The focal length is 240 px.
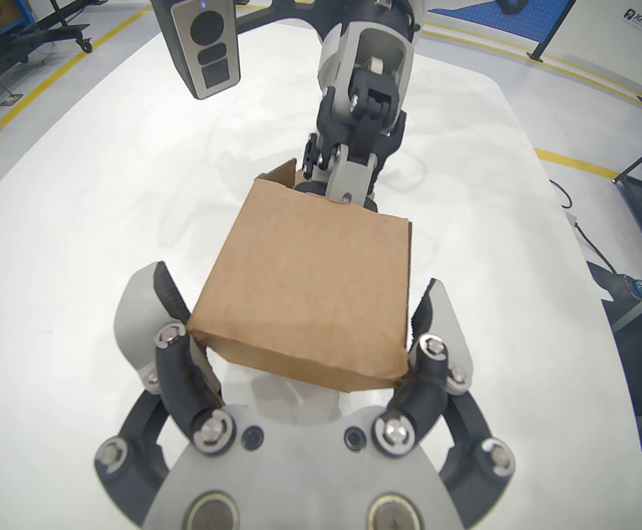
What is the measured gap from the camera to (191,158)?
9.14 inches

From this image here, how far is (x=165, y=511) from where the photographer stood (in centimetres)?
4.5

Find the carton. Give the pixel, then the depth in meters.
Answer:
(311, 287), 0.093 meters

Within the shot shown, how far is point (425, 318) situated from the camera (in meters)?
0.099

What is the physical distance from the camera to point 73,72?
55.98 inches

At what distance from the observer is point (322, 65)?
142 mm

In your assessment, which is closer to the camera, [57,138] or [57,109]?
[57,138]

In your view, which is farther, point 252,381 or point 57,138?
point 57,138

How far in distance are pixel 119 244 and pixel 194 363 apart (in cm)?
16.0

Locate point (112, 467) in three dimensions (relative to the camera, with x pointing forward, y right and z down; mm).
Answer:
(57, -51, 51)

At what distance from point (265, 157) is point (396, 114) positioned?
15.7 cm

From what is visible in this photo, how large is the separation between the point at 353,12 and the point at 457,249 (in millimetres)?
194

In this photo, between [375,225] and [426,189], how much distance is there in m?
0.178

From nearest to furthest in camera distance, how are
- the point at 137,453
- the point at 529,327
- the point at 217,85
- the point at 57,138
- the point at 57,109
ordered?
1. the point at 137,453
2. the point at 217,85
3. the point at 529,327
4. the point at 57,138
5. the point at 57,109

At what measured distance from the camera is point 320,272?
0.097 metres

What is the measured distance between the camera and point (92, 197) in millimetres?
199

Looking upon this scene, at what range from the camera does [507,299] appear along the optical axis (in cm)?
20.0

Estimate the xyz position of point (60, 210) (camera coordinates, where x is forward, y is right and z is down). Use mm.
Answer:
(190, -209, -50)
